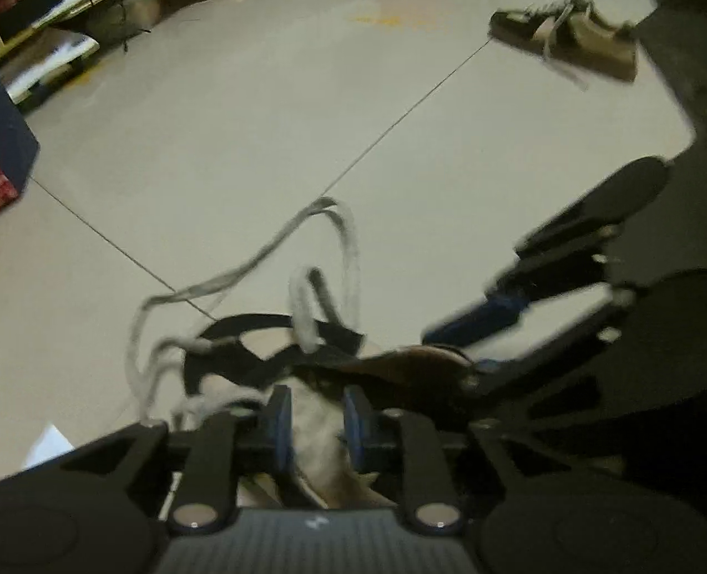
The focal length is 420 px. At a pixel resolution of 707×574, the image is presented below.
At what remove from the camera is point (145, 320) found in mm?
301

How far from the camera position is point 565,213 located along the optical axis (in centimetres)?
16.5

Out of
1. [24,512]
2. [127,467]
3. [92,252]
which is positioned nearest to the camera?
[24,512]

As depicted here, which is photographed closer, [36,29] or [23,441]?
[23,441]

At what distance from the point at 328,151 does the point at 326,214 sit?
9.3cm

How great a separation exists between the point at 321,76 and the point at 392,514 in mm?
561

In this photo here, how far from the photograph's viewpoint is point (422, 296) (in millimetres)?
287

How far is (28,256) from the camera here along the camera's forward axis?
14.82 inches

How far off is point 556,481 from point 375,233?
0.902 feet

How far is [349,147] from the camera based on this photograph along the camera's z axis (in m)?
0.400

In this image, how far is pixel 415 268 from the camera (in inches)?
11.87

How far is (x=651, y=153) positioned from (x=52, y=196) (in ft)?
2.466

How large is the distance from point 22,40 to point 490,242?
1.131 meters

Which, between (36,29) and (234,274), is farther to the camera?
(36,29)

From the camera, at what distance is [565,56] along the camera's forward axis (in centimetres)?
48.5

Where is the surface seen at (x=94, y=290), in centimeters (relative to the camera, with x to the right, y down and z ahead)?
(-23.6, 0.2, 32.8)

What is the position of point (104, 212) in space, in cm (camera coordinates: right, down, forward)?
(-27.5, -8.5, 39.6)

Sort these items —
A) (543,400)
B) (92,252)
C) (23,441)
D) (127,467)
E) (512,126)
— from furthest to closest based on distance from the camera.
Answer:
(512,126) → (92,252) → (23,441) → (543,400) → (127,467)

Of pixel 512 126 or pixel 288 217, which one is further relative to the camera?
pixel 512 126

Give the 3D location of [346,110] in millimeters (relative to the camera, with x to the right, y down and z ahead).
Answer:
(-6, -204, 448)

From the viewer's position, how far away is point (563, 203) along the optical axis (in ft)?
1.076

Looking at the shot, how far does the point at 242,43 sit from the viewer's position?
65.7 cm

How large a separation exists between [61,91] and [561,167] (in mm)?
1041
